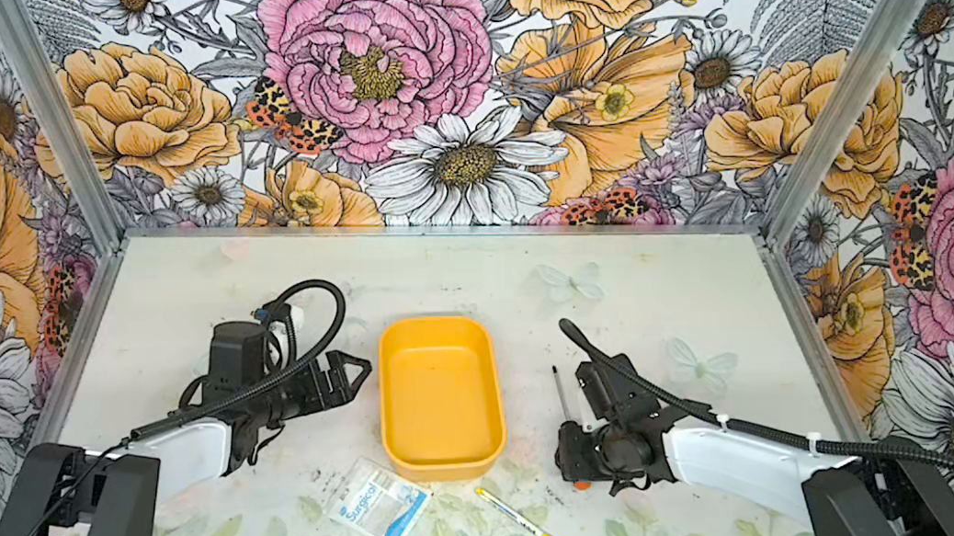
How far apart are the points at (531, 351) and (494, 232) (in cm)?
28.5
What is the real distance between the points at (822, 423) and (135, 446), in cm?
93.4
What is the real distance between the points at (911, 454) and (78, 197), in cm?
117.7
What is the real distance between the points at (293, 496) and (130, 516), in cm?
46.1
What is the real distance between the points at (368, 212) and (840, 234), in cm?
77.5
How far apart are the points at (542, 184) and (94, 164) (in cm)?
75.7
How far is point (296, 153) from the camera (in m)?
1.152
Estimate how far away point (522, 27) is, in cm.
99.0
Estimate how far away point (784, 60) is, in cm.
102.9
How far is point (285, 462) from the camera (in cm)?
95.9
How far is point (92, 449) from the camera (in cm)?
52.5
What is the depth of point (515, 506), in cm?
91.5
